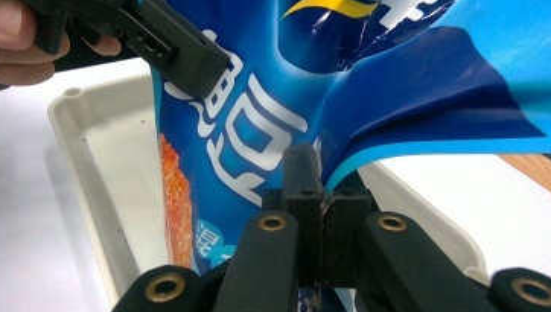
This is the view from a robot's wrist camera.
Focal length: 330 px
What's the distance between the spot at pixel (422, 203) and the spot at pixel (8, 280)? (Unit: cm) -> 28.3
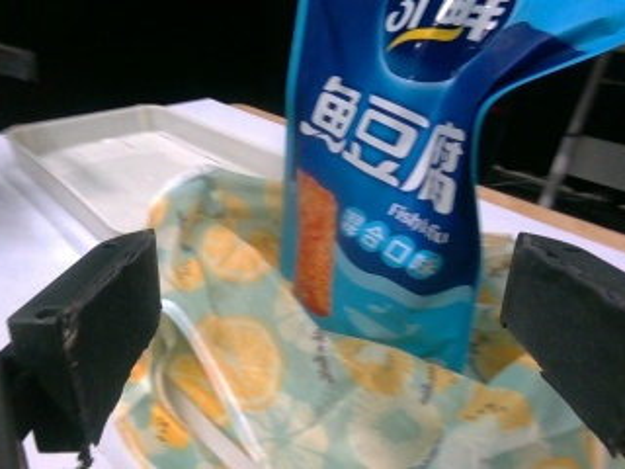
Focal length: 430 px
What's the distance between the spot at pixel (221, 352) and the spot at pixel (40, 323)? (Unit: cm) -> 14.8
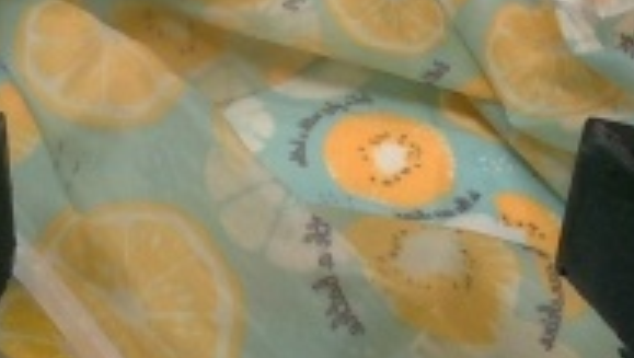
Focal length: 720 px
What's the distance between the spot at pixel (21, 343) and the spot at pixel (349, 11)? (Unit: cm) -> 16.1
